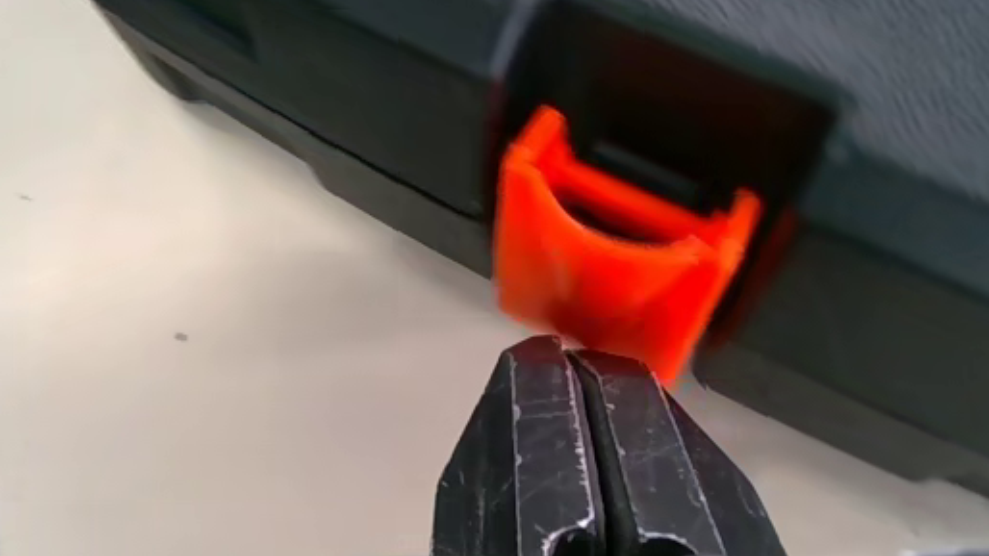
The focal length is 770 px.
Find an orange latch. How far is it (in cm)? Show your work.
Location: (622, 262)
Opposite edges: (496, 199), (724, 294)
Size in the image = sqrt((724 - 496)^2 + (294 - 199)^2) = 247 px
True size: about 2.9 cm
Distance = focal length * true size / size in the image = 770 * 2.9 / 247 = 9.0 cm
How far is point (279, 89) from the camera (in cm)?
11.7
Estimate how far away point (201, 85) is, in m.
0.147
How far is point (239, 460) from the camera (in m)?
0.128
